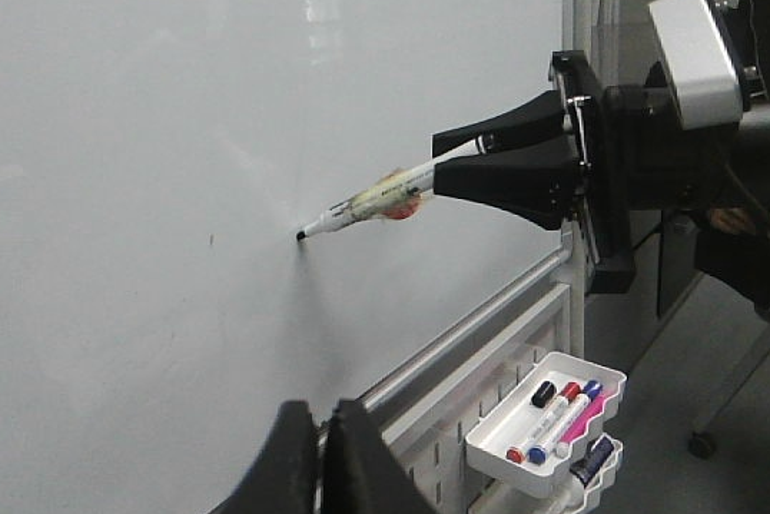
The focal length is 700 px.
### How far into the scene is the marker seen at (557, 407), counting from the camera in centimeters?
72.7 centimetres

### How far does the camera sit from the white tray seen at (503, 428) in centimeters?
70.6 centimetres

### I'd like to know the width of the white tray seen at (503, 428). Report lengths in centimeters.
10.0 centimetres

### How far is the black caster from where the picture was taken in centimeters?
170.9 centimetres

